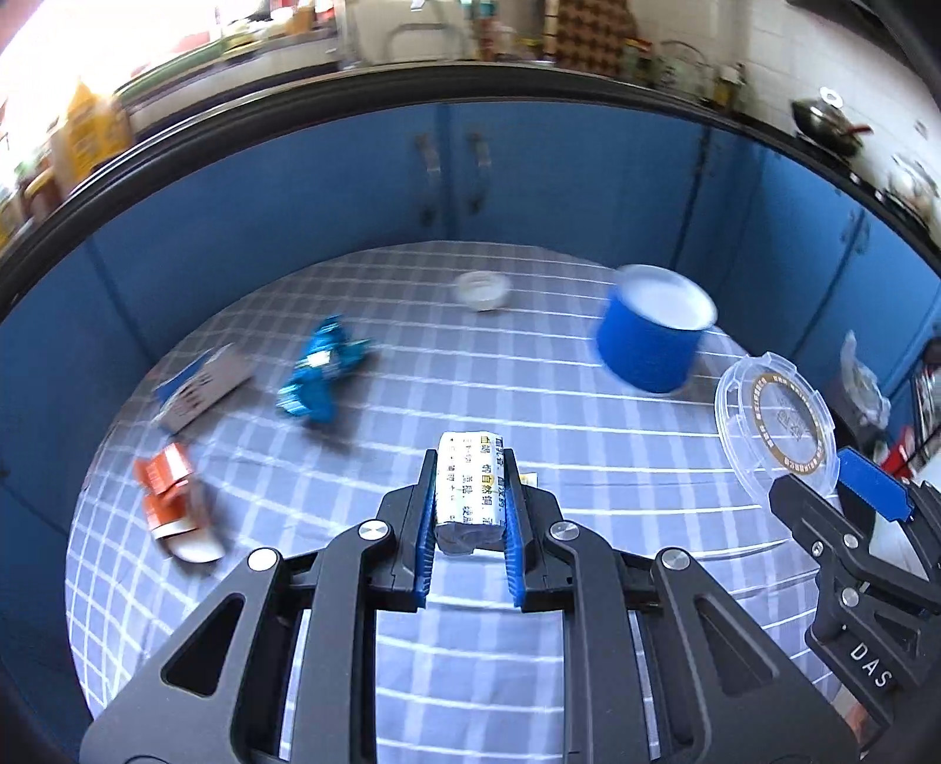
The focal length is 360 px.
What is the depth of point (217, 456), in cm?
18.6
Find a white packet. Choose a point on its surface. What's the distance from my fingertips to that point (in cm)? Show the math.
Where the fingertips would meet: at (468, 473), depth: about 13.1 cm
White packet: at (469, 491), depth: about 9.1 cm
Ahead = object depth - fingertip depth = 9.1 - 13.1 = -4.0 cm
Right of the fingertips: about 0.0 cm
Down from the fingertips: about -0.6 cm
Distance = sqrt(ahead^2 + right^2 + down^2) = sqrt((-4.0)^2 + 0.0^2 + (-0.6)^2) = 4.0 cm
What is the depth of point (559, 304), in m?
0.28
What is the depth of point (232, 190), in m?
0.24
